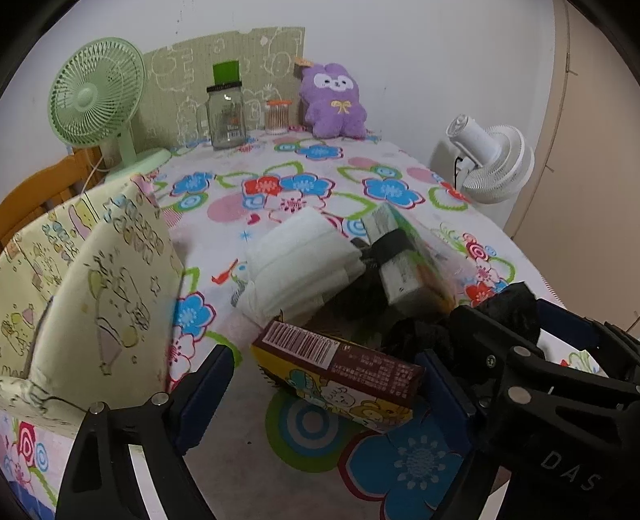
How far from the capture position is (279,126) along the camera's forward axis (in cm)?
50.6

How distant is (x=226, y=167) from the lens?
36.9cm

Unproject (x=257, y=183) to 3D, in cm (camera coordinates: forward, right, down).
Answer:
(31.7, -8.3, -10.4)

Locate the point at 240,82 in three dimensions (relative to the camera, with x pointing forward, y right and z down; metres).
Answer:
(0.376, -0.154, -0.350)

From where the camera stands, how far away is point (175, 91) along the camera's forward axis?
421 mm

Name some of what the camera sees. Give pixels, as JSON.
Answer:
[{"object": "pale yellow fabric basket", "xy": [77, 288]}]

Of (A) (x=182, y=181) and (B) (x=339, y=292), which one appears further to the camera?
(A) (x=182, y=181)

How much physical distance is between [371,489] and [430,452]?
3.9 centimetres

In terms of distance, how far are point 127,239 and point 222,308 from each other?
8.7cm

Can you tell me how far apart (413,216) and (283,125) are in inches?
15.80

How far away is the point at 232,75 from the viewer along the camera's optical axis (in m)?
0.357

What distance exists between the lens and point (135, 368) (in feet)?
0.303

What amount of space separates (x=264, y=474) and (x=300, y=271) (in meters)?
0.115

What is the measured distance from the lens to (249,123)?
21.44 inches

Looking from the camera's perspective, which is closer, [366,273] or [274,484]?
[274,484]

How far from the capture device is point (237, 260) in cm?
20.8

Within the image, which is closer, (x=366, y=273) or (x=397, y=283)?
(x=397, y=283)

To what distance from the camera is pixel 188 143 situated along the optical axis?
1.699 feet
